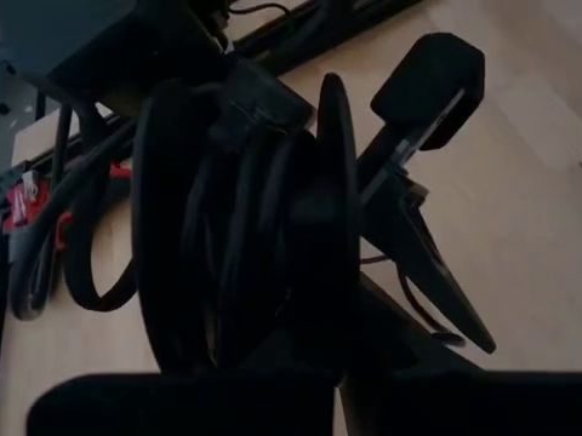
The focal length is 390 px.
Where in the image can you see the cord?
(258, 242)

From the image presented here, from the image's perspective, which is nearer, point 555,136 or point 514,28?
point 555,136

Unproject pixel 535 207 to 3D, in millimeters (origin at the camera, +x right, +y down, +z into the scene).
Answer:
(191, -8, 302)

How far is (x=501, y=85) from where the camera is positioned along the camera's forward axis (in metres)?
0.357

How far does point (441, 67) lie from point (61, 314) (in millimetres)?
474

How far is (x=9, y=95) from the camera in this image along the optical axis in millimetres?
2410

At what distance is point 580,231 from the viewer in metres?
0.284

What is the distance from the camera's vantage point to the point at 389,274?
0.324 meters

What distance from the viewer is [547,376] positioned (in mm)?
35

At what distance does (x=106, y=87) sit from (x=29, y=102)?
2653 millimetres

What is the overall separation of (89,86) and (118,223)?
14.49 inches

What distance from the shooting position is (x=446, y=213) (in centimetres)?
32.8

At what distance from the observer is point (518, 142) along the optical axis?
0.329 metres

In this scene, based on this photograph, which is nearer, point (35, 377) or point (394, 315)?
point (394, 315)

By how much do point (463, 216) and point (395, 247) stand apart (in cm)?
18.2

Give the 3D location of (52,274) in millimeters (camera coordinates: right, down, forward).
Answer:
(-286, 68, 471)

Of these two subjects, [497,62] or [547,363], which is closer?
[547,363]

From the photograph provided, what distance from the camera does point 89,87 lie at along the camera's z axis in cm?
14.1
